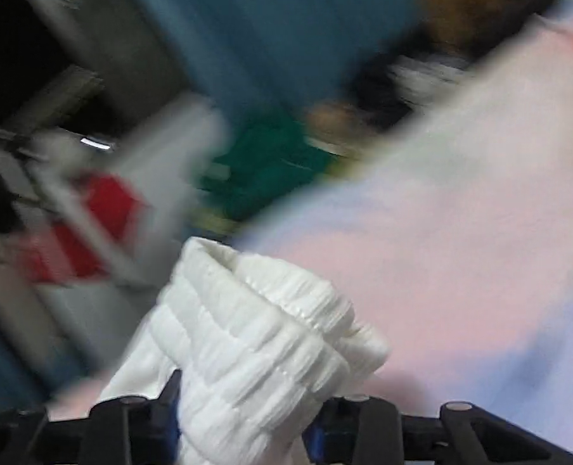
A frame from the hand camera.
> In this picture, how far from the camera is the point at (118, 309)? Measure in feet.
That's 5.8 feet.
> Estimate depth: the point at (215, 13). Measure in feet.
That's 5.3 feet.
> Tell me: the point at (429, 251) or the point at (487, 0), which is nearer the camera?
The point at (429, 251).
